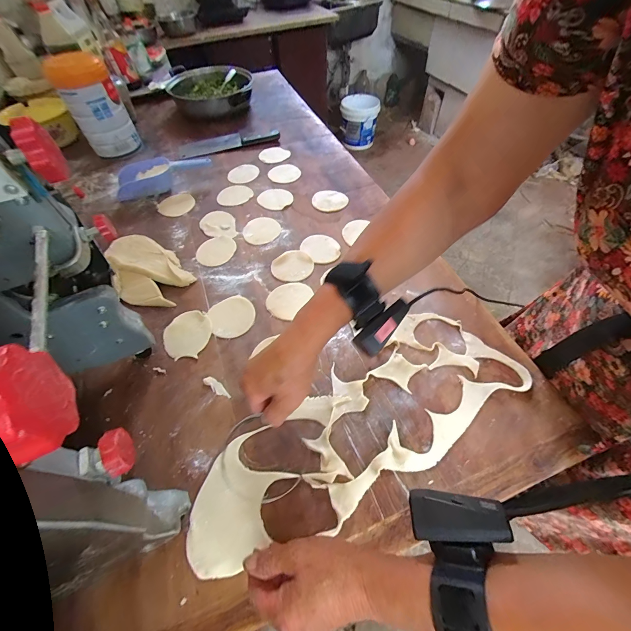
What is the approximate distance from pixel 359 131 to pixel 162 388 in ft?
6.602

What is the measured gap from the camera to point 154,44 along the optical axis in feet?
4.123

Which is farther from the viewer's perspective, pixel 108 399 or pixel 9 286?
pixel 108 399

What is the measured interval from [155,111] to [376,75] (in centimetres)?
177.8

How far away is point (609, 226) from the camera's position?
0.216 metres

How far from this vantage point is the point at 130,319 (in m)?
0.427

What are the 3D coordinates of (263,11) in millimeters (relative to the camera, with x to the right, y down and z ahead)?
(-254, -1486, 1464)

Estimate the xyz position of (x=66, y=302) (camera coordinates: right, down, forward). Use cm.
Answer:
(-29.5, -1.6, 35.5)

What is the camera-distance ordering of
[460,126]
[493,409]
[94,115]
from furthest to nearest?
[94,115] → [493,409] → [460,126]

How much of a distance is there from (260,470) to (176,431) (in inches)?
5.10

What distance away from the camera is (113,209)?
0.709m

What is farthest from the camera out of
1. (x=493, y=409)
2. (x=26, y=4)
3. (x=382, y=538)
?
(x=26, y=4)

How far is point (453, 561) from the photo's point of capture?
0.730ft

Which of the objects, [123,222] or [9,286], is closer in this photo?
[9,286]

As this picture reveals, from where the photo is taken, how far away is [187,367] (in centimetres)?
46.5

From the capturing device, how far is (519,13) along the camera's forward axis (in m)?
0.189

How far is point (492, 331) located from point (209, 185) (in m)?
0.692

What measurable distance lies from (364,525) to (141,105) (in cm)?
128.4

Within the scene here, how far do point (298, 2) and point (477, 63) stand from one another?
93.5 centimetres

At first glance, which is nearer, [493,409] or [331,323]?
[331,323]

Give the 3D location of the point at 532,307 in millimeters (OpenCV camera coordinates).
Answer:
(380, -14, 523)

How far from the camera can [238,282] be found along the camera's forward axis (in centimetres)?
56.0

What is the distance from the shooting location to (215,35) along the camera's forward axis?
1.344m
